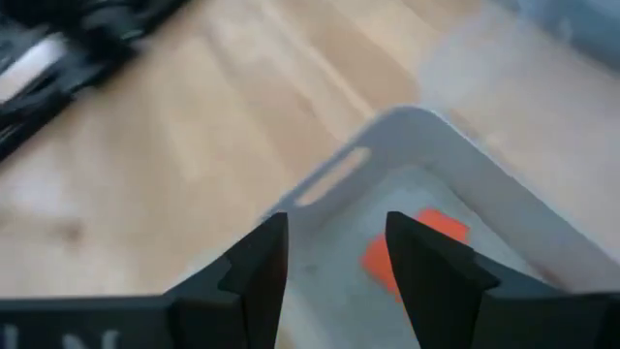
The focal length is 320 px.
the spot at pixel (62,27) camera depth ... 15 inches.
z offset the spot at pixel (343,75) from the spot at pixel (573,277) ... 5 inches.
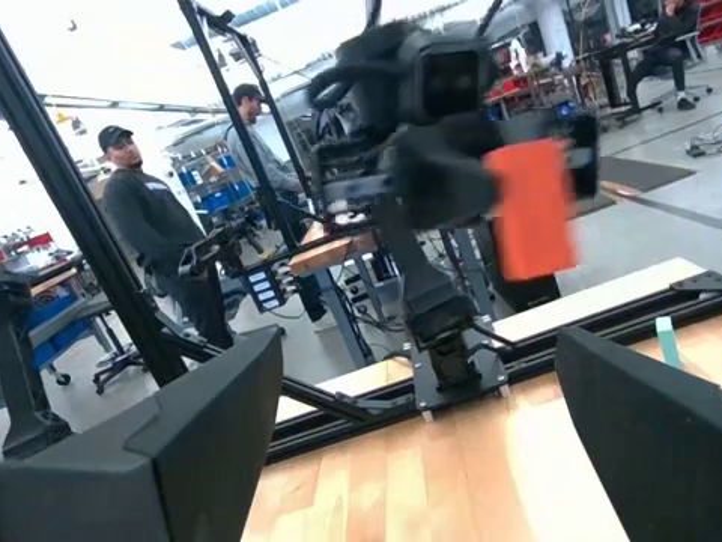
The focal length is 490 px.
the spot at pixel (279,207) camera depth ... 81 inches.
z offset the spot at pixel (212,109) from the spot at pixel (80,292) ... 38 inches.
